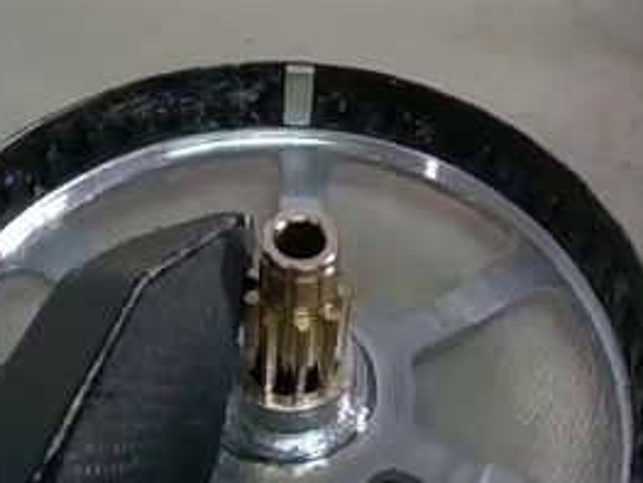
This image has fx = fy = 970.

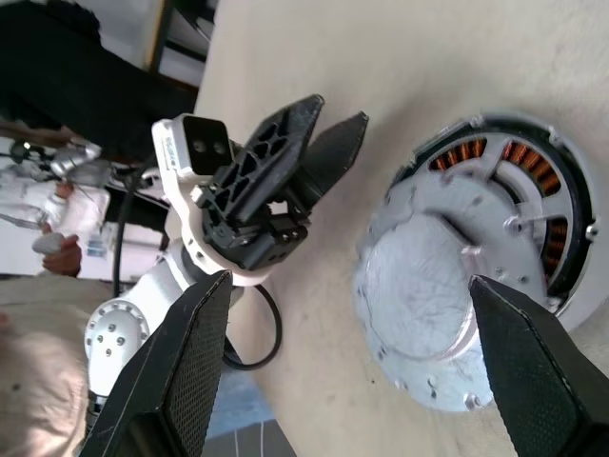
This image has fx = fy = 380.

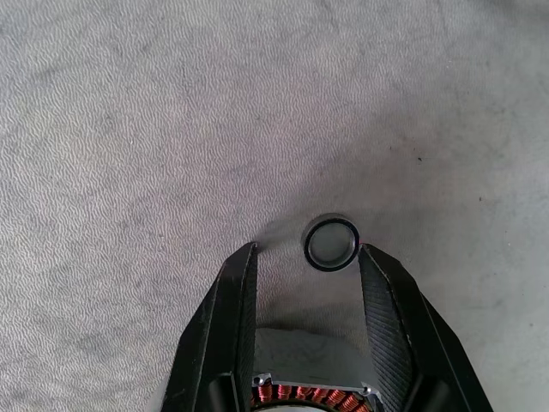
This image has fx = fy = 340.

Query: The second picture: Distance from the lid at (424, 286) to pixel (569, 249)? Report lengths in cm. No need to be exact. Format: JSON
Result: {"result_cm": 5}
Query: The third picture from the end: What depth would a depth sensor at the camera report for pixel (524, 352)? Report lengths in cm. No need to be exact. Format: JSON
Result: {"result_cm": 11}
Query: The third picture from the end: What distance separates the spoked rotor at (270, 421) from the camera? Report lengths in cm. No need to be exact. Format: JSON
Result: {"result_cm": 10}
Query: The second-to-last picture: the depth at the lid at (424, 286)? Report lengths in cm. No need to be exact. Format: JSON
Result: {"result_cm": 13}
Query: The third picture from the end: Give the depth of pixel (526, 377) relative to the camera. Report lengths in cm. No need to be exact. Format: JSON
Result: {"result_cm": 11}
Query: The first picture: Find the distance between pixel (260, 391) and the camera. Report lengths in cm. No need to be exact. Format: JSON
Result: {"result_cm": 10}
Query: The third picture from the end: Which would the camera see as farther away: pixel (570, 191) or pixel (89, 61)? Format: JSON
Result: {"result": "pixel (89, 61)"}
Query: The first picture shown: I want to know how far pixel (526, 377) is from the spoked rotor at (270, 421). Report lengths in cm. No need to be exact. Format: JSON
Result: {"result_cm": 3}
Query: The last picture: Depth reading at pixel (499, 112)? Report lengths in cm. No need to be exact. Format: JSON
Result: {"result_cm": 11}
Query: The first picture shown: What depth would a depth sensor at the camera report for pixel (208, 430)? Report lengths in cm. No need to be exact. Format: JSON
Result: {"result_cm": 9}
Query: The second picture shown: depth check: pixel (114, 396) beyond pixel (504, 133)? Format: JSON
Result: {"result": false}
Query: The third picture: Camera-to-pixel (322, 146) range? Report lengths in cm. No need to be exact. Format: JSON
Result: {"result_cm": 10}
